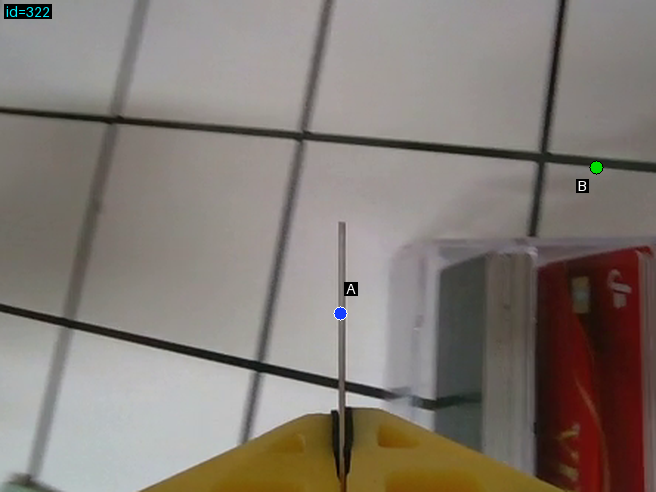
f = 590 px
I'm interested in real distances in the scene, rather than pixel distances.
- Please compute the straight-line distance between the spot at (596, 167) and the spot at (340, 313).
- 4.4 inches
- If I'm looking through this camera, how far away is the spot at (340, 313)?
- 9.0 inches
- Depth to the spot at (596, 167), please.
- 8.6 inches
